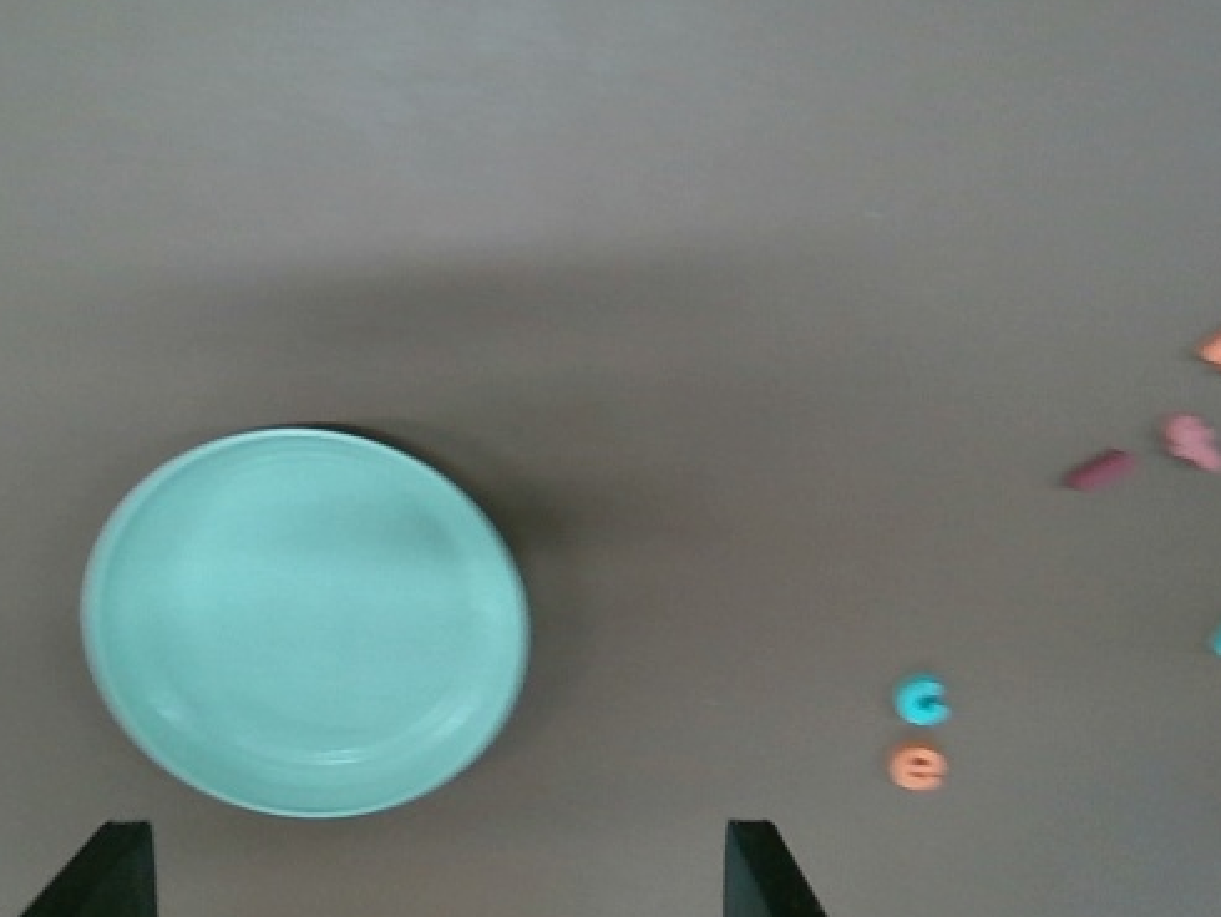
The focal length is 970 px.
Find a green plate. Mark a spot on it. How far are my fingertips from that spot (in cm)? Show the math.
Where the fingertips would meet: pixel (443, 842), depth: about 16.4 cm
Green plate: pixel (305, 614), depth: about 46.0 cm
Forward = object depth - fingertip depth = 46.0 - 16.4 = 29.6 cm
Right of the fingertips: about -8.4 cm
Down from the fingertips: about 0.3 cm
Straight-line distance = sqrt(forward^2 + right^2 + down^2) = sqrt(29.6^2 + (-8.4)^2 + 0.3^2) = 30.8 cm
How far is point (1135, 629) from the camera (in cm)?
48.4
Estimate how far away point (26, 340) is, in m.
0.419
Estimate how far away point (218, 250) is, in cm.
41.0
